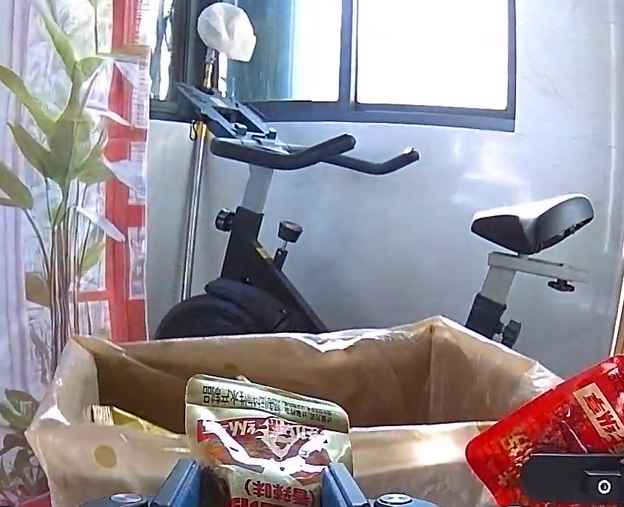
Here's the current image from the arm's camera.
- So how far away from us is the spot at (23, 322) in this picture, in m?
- ~0.86 metres
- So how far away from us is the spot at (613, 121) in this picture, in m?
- ~1.14 metres
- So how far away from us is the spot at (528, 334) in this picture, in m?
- ~1.27 metres
